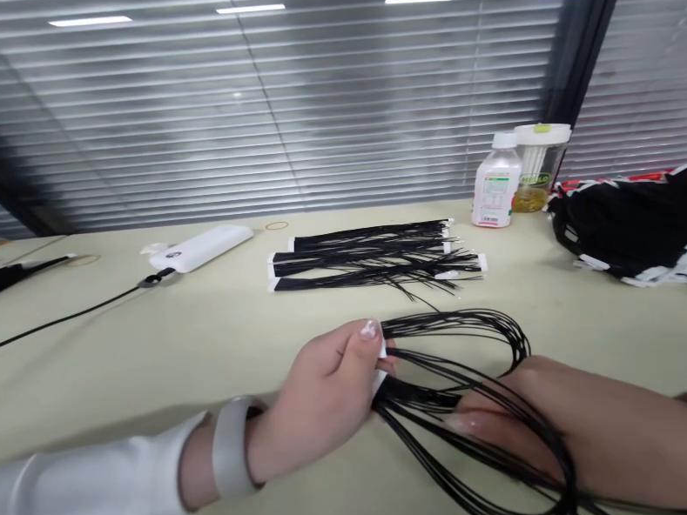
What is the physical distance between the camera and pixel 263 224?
60.6 centimetres

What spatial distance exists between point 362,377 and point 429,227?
1.199 feet

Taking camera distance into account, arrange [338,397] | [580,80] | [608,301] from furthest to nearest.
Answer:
[580,80]
[608,301]
[338,397]

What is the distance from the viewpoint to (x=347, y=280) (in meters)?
0.368

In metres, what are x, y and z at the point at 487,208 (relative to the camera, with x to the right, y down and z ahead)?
(0.227, -0.104, 0.420)

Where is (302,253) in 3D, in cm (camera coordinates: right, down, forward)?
(-6.1, -0.8, 44.9)

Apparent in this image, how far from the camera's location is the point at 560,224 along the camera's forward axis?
404mm

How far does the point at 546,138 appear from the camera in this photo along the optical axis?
378 millimetres

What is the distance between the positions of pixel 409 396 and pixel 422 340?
0.083 metres

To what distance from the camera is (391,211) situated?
59.3 cm

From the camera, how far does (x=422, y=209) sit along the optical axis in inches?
22.86

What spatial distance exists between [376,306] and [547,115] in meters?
0.580

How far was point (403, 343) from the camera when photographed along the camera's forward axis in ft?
0.886

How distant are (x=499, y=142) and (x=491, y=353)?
1.176 ft

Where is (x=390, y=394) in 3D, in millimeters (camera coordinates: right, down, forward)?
(31, 120, 192)

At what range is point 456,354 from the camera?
0.246 m

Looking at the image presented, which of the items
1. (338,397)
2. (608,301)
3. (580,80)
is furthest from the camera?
(580,80)

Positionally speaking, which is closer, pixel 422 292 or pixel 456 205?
pixel 422 292

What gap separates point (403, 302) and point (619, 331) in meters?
0.197

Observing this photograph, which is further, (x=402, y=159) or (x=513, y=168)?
(x=402, y=159)

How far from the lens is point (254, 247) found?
1.602 ft

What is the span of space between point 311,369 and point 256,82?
0.574 meters

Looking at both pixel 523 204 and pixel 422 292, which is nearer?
pixel 422 292
